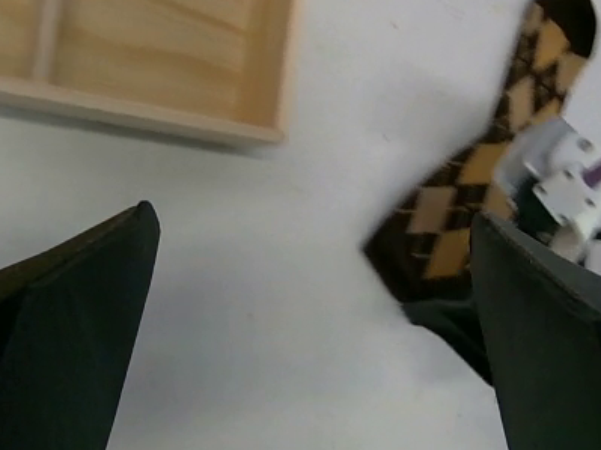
(1) Would it be wrong to say the brown-and-tan argyle sock at pixel (416, 250) is in the left half of the picture?
Solution: yes
(2) Answer false or true: in the wrist camera view, the gripper is to the left of the brown-and-tan argyle sock at pixel (416, 250).
Solution: true
